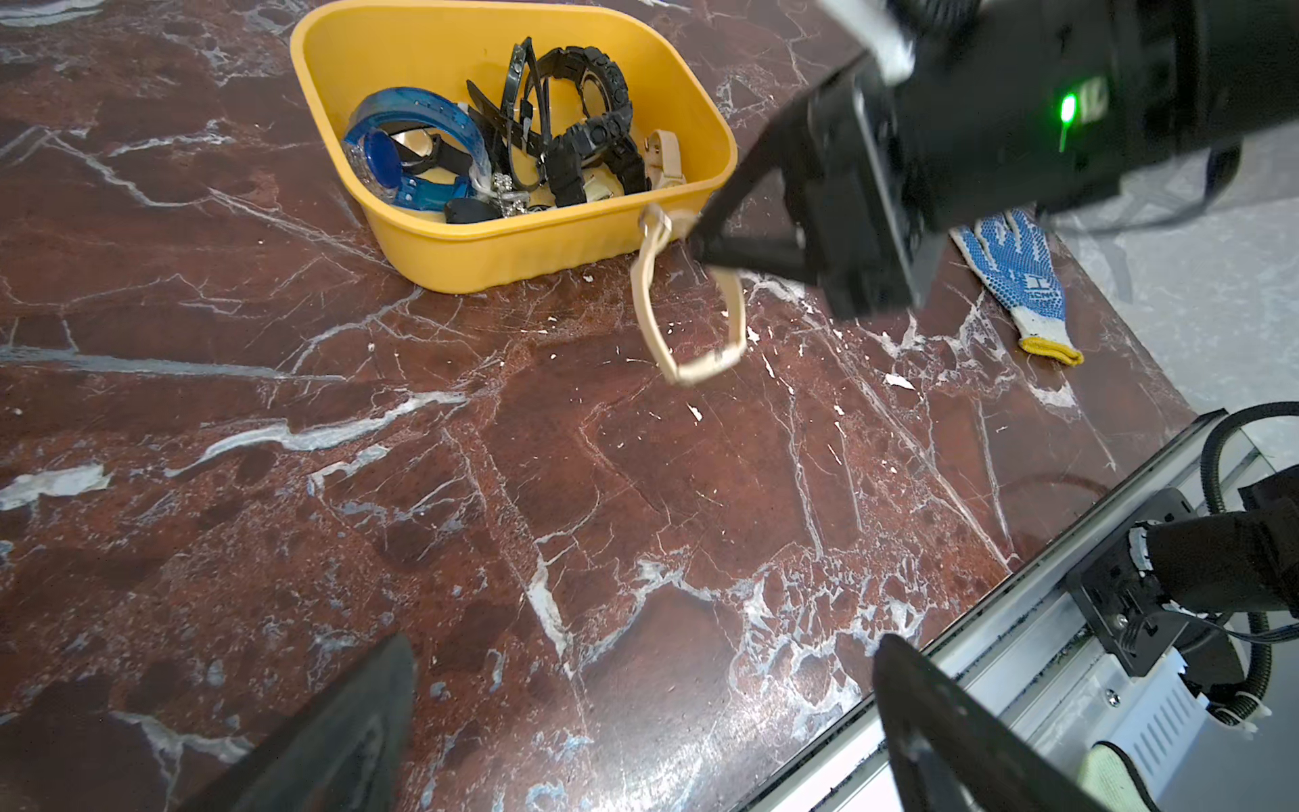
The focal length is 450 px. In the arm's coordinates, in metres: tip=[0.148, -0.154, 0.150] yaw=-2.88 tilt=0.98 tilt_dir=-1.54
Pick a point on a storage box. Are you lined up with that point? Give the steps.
Storage box: at (362, 46)
Going straight down, the gripper lands at: (548, 655)
Offset right in the picture ≈ -0.145 m
Offset up in the picture ≈ 0.300 m
Picture right, in the arm's axes = (cos(yaw), sin(yaw)) = (cos(-2.88), sin(-2.88)) = (-0.966, -0.259)
Picture up, in the arm's axes = (-sin(yaw), cos(yaw)) = (0.259, -0.966)
Move = offset right · picture right + offset up · picture up = -0.145 · (-0.966, -0.259) + 0.300 · (0.259, -0.966) = (0.218, -0.252) m
Target = tip + move = (0.148, -0.154) + (0.218, -0.252) = (0.366, -0.406) m
Distance to move = √(0.218² + (-0.252)²) = 0.333 m
Lined up (within 0.02 m)? 0.333 ≥ 0.02, so no
